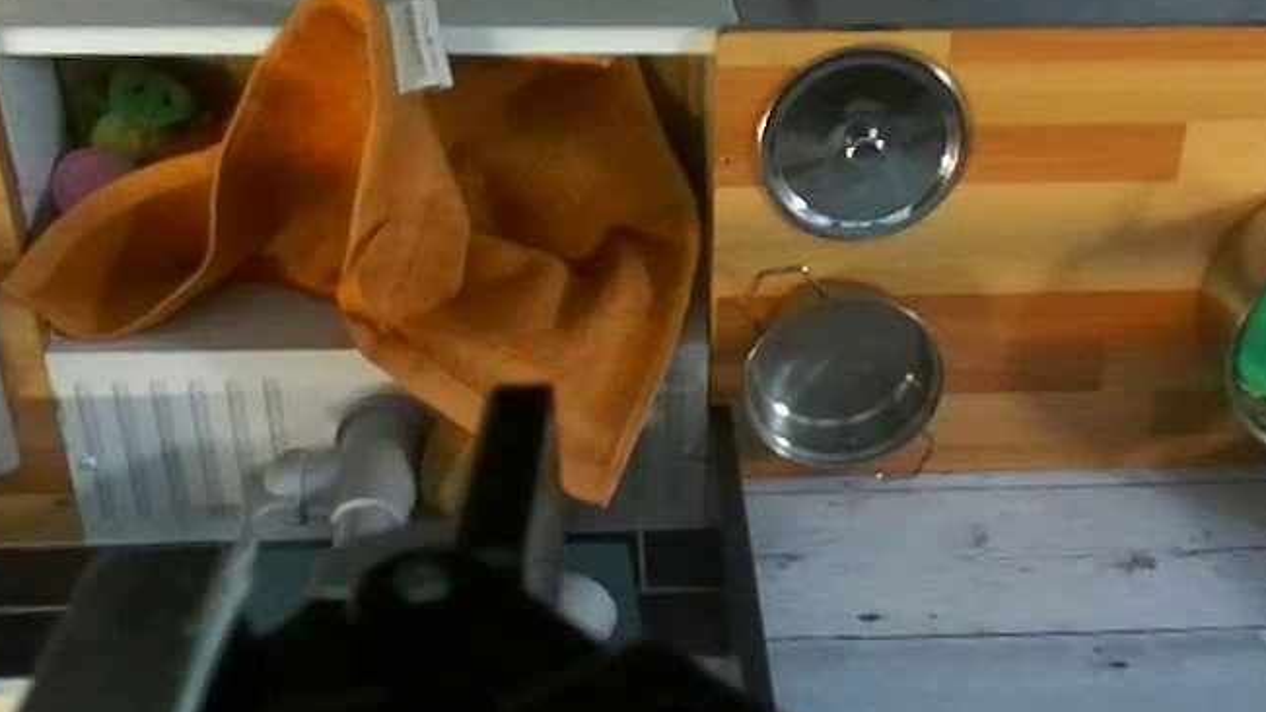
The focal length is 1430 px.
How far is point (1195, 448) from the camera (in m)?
0.746
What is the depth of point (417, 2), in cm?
62.4
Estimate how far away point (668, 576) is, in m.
0.719
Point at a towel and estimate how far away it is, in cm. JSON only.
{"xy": [473, 207], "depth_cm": 71.5}
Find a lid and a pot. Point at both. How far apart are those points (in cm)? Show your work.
Lid: at (862, 133), depth ≈ 65.2 cm
Pot: at (844, 362), depth ≈ 70.8 cm
Offset in the image plane ≈ 10.8 cm
Depth offset = 70.8 - 65.2 = 5.6 cm
Total distance = √(offset in the image plane² + depth offset²) = √(10.8² + 5.6²) = 12.2 cm
